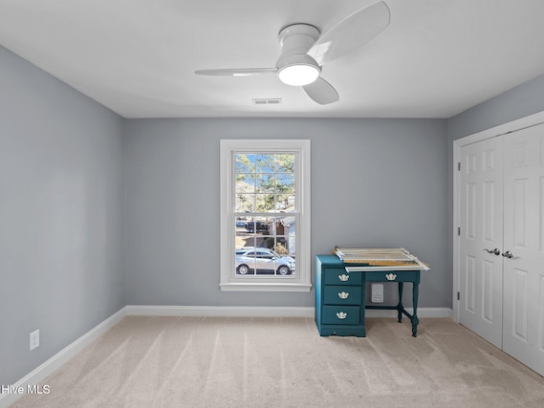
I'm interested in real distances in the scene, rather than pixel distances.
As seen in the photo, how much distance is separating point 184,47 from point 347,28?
1.13 metres

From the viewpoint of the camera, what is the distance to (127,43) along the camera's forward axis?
79.9 inches

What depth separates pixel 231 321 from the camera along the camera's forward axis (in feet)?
12.2

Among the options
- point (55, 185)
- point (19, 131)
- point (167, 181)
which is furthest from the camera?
point (167, 181)

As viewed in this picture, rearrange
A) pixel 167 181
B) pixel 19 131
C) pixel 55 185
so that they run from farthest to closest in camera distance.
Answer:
pixel 167 181
pixel 55 185
pixel 19 131

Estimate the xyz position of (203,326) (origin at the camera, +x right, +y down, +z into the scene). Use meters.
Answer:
(-0.78, 1.38, 3.56)

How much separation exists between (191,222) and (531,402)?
3467 millimetres

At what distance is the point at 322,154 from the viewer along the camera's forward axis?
12.7ft

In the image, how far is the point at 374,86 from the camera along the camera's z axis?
280 centimetres

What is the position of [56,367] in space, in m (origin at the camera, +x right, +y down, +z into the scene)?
(-1.80, 1.37, 2.63)

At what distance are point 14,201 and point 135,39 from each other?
1.40 meters

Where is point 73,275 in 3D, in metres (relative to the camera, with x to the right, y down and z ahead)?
(-1.83, 0.66, 2.89)

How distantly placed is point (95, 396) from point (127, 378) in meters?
0.26

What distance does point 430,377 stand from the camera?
8.40 ft

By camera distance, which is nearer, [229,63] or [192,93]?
[229,63]

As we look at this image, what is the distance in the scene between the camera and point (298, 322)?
3.71m

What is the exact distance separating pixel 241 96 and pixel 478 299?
3215 mm

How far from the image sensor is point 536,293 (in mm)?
2638

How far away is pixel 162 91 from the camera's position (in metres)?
2.92

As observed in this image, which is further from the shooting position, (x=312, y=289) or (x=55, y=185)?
(x=312, y=289)

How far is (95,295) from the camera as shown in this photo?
10.7 ft

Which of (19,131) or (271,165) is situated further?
(271,165)

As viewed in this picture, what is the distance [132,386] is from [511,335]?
10.8 feet
